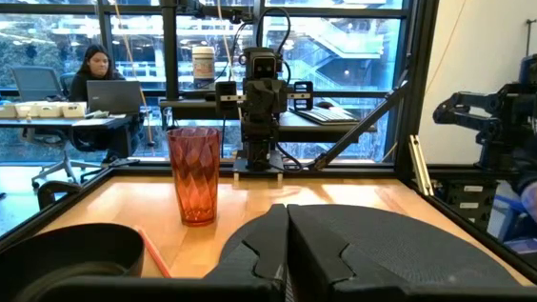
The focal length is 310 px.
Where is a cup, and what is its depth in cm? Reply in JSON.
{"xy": [193, 142], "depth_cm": 48.9}
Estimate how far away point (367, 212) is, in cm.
57.7
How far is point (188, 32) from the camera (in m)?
3.064
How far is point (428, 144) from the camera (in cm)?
311.6
